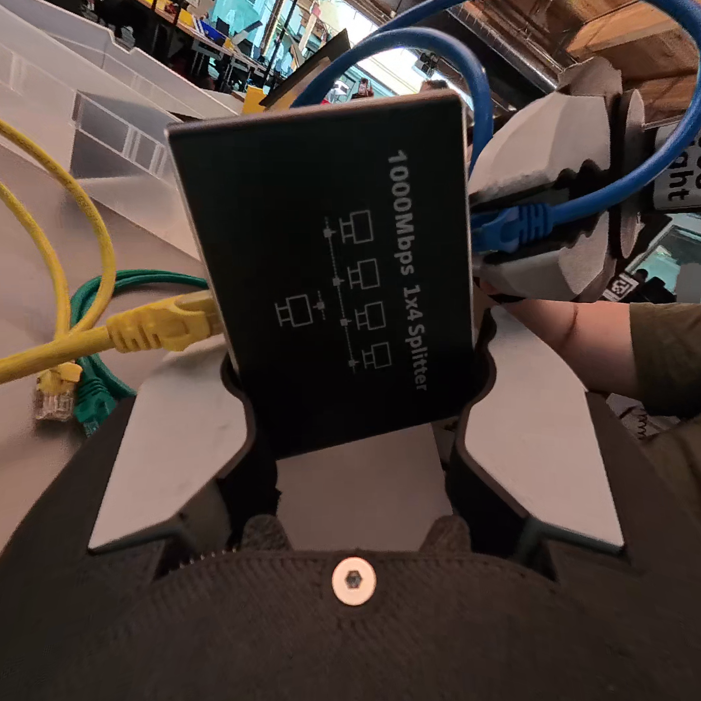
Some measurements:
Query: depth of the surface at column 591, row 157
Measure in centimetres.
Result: 12.0 cm
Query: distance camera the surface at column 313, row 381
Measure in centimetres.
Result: 9.5 cm
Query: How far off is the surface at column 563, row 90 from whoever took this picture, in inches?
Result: 4.2 in
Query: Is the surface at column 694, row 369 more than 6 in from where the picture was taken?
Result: yes
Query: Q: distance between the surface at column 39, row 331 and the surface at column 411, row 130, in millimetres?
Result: 218 mm
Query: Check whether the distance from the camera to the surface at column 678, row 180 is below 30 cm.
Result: yes
